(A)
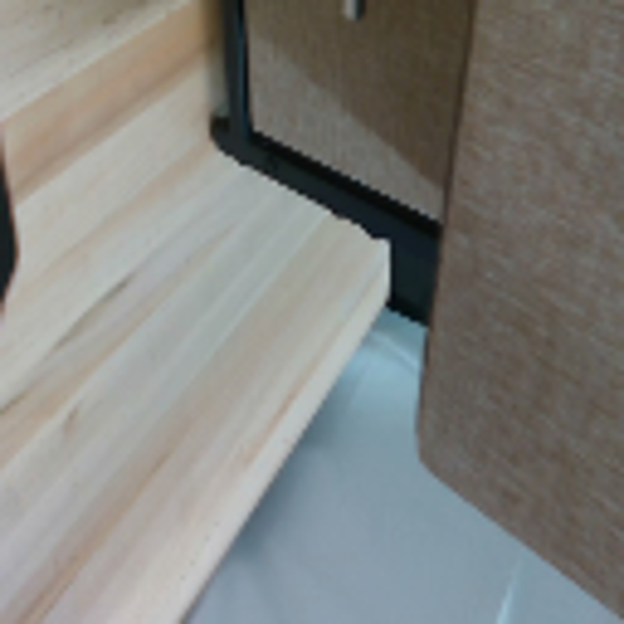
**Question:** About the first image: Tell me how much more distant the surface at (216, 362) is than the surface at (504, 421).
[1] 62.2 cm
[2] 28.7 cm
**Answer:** [2]

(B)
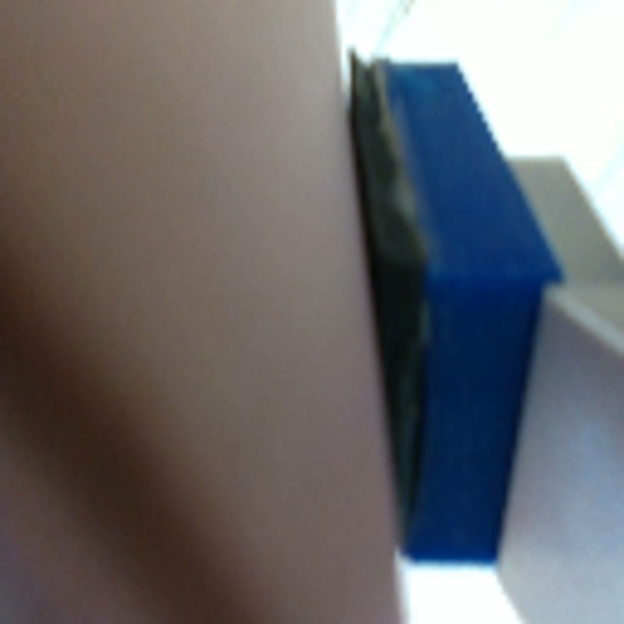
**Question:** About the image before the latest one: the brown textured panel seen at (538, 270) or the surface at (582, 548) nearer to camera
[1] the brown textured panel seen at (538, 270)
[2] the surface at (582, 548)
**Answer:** [1]

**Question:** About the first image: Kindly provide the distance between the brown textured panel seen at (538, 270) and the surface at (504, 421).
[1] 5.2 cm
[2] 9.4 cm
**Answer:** [1]

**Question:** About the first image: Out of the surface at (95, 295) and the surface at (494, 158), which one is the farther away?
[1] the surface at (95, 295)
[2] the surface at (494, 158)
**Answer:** [1]

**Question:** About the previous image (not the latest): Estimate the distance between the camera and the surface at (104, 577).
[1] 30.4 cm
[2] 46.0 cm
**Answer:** [2]

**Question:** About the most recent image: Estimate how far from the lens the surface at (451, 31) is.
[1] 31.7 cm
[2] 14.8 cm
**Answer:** [1]

